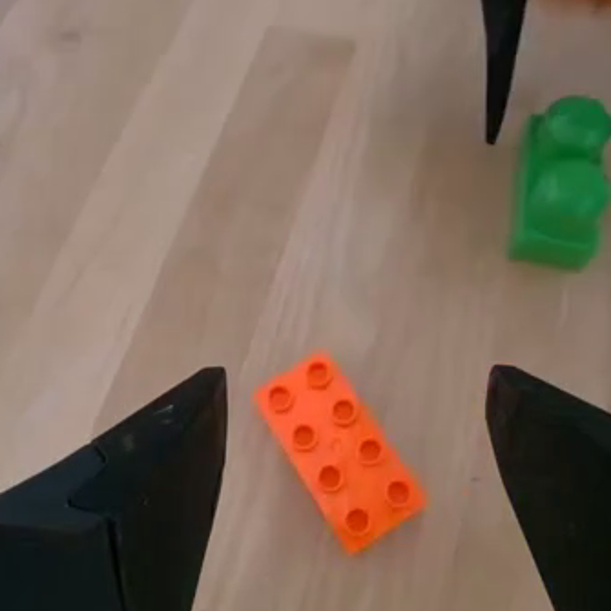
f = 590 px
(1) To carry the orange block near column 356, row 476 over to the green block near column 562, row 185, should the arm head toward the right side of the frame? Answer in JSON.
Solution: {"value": "yes"}
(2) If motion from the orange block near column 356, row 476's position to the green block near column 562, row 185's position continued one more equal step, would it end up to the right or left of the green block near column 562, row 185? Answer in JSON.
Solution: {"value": "right"}
